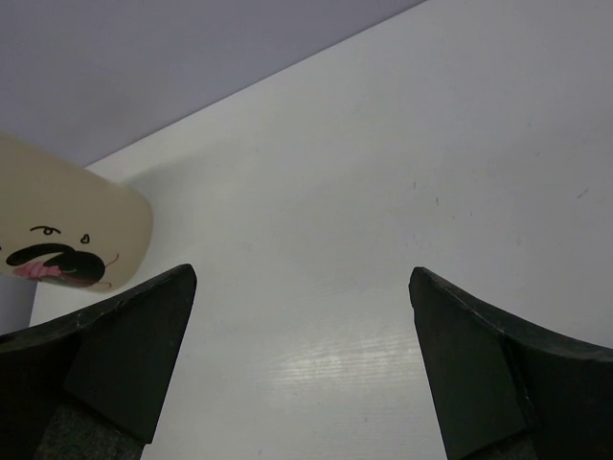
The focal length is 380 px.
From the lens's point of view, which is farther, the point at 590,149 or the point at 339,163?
the point at 339,163

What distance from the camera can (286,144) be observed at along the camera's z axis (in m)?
0.586

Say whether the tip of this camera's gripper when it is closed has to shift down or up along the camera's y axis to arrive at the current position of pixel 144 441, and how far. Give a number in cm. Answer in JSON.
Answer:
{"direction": "down", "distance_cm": 4.4}

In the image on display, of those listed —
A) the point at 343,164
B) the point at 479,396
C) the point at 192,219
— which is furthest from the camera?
the point at 192,219

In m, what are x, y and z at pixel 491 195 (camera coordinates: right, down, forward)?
(0.201, -0.037, 0.426)

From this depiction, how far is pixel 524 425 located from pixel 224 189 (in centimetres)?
59.0

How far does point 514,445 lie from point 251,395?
462 mm

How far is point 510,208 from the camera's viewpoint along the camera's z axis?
1.354ft

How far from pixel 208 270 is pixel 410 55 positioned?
0.437 metres

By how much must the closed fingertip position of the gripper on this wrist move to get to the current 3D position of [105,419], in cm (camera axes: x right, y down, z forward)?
(-4.5, 2.8, -5.8)

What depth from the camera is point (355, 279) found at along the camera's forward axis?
46.8 centimetres

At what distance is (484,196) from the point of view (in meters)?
0.429

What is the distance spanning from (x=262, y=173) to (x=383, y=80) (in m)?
0.227

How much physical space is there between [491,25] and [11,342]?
587 millimetres

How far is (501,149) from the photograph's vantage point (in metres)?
0.437

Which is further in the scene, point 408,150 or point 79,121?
point 79,121

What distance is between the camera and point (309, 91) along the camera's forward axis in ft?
1.963

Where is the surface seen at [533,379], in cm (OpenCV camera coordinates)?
(3.6, 2.5, 6.2)

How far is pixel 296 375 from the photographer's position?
0.464m

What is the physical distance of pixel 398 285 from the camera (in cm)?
44.2

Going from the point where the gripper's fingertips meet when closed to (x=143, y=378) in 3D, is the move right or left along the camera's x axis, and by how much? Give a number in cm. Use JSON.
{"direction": "left", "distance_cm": 4.4}

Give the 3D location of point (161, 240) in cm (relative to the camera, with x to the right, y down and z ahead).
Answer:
(-26.7, 2.2, 65.1)

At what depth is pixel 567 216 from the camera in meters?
0.386

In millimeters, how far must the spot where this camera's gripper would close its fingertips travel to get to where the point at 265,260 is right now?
395

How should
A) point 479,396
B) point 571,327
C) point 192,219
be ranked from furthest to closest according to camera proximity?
point 192,219 > point 571,327 > point 479,396

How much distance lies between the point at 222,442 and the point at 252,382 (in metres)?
0.085

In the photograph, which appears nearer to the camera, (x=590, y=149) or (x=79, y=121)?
(x=590, y=149)
